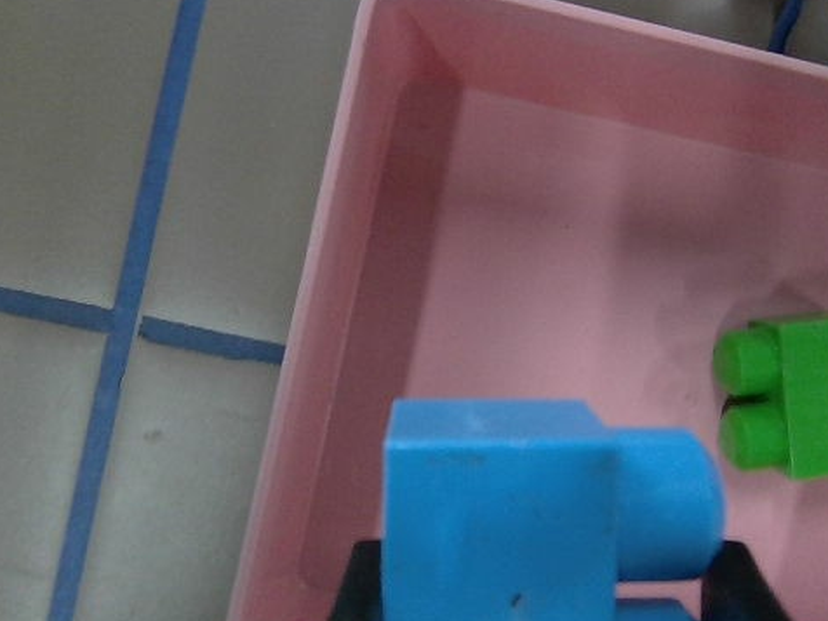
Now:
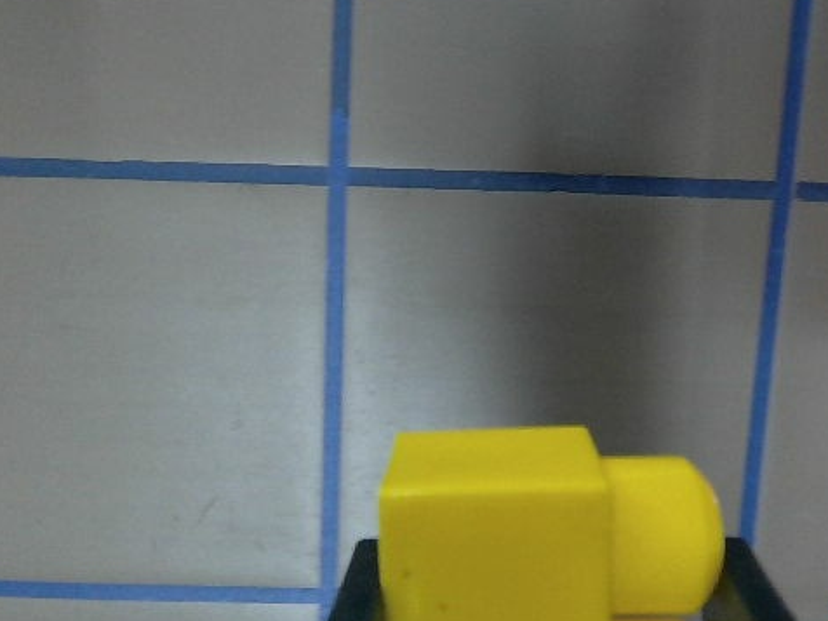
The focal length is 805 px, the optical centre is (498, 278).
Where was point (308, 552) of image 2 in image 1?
out of view
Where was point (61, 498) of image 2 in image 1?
out of view
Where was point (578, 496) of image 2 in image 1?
moved
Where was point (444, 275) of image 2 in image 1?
out of view
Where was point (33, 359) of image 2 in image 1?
out of view
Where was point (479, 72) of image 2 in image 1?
out of view
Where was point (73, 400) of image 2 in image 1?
out of view
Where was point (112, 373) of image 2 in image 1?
out of view
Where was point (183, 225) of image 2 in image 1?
out of view
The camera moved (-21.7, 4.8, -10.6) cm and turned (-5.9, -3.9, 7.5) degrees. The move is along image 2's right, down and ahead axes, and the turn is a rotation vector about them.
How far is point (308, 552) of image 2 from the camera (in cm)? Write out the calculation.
Match in image 1: out of view, so can't triangulate
Depth ≈ 46.5 cm
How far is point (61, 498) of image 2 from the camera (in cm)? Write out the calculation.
Match in image 1: out of view, so can't triangulate
Depth ≈ 45.4 cm
